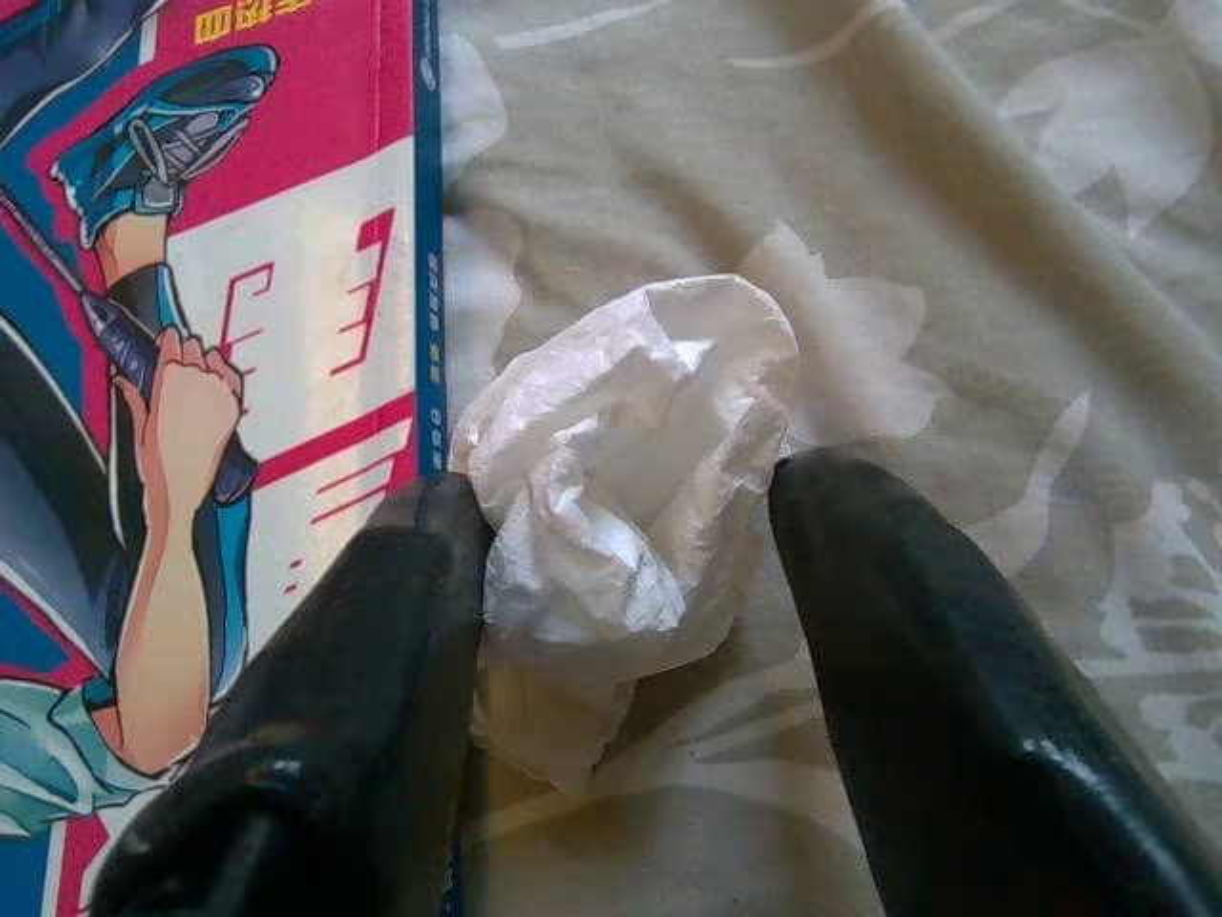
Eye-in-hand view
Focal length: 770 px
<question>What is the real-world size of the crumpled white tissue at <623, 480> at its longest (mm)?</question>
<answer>about 74 mm</answer>
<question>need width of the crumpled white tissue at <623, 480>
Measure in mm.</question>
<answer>about 42 mm</answer>
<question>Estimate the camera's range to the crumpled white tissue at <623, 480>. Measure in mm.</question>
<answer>about 102 mm</answer>
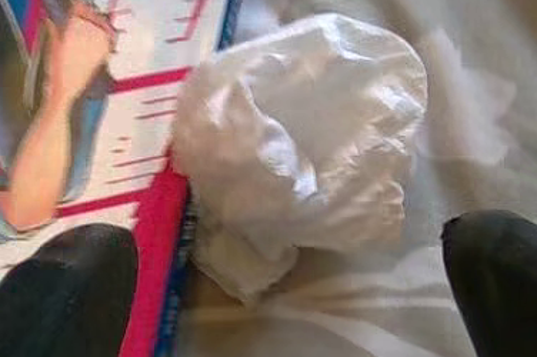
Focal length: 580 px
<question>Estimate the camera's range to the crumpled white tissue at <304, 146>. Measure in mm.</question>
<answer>about 125 mm</answer>
